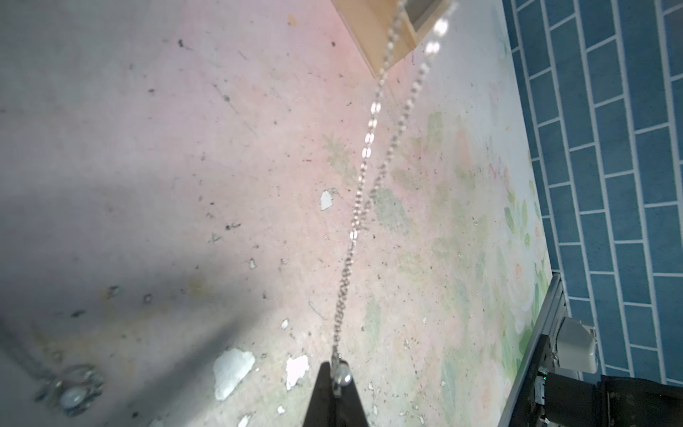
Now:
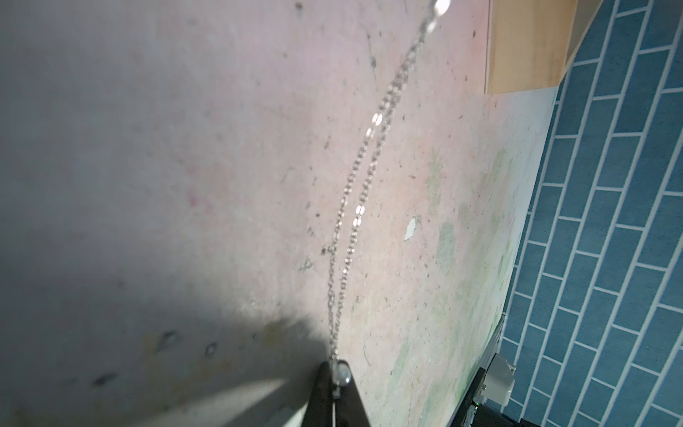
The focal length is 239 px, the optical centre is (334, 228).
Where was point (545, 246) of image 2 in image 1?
[569, 183]
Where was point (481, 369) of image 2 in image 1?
[544, 336]
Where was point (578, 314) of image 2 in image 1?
[642, 241]
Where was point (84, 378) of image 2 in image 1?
[67, 312]
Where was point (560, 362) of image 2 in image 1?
[648, 303]
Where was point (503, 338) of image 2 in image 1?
[569, 299]
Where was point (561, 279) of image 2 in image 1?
[603, 211]
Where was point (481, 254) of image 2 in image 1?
[460, 210]
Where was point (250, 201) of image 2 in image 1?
[150, 204]
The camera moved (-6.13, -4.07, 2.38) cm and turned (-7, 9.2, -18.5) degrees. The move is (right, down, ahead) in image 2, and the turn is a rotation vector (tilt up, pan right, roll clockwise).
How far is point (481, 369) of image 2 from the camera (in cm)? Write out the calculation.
Same point in image 1: (544, 336)
Lens distortion: small, but non-square pixels can throw off triangulation
Depth ~ 47.4 cm
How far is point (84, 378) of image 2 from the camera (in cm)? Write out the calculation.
Same point in image 1: (67, 312)
Lens distortion: small, but non-square pixels can throw off triangulation
Depth ~ 4.4 cm
